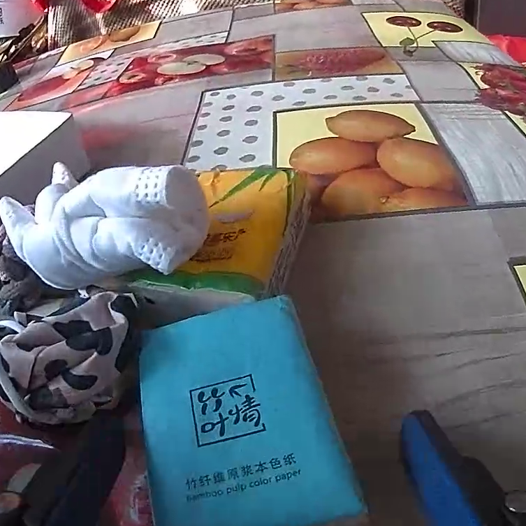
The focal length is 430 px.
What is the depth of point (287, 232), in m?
0.162
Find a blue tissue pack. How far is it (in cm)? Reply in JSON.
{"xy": [247, 427], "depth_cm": 10.4}
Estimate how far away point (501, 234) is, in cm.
17.3
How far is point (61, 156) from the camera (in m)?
0.236
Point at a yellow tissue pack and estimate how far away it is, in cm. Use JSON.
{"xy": [254, 225], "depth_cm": 15.8}
